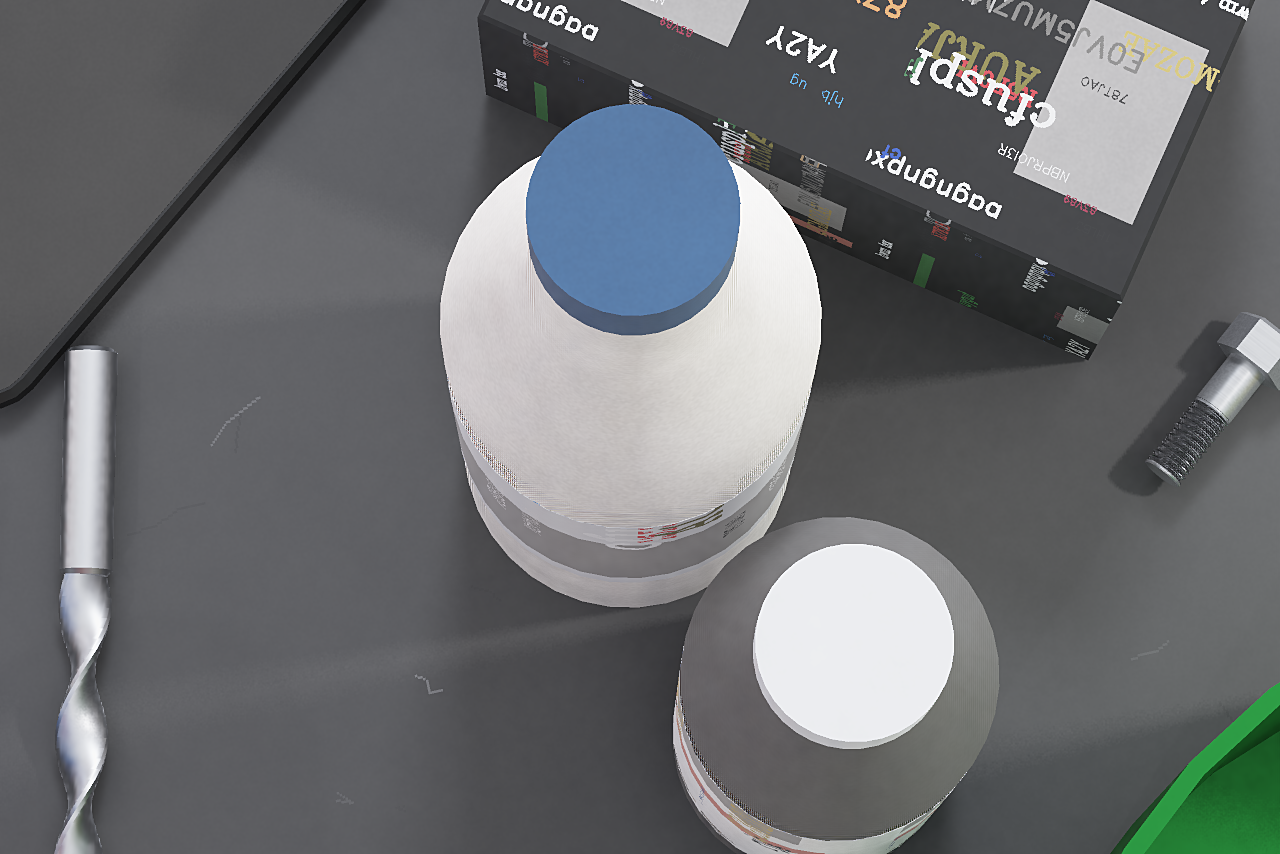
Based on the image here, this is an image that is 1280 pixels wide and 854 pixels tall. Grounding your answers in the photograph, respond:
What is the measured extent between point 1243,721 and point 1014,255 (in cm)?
10.4

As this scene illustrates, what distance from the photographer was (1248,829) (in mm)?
934

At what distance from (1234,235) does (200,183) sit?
0.625ft

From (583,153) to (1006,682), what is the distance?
0.25 metres

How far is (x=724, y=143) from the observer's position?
90.4cm

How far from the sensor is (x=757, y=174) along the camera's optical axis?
36.13 inches

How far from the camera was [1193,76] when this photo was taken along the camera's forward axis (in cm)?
89.1

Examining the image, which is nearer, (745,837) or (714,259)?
(714,259)

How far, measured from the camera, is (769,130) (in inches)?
35.02

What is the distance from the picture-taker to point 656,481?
0.80 meters

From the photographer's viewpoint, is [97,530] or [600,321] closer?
[600,321]

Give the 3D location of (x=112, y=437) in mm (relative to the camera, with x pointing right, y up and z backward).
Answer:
(-96, -2, -940)

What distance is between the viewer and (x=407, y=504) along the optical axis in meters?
0.95

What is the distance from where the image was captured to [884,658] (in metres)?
0.78

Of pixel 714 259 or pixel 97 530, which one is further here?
pixel 97 530

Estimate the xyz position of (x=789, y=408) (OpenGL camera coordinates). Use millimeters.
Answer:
(23, 3, -805)

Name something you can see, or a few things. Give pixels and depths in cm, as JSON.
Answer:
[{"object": "bottle", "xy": [832, 690], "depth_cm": 77.7}]

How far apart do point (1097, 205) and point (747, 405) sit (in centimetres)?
11.9
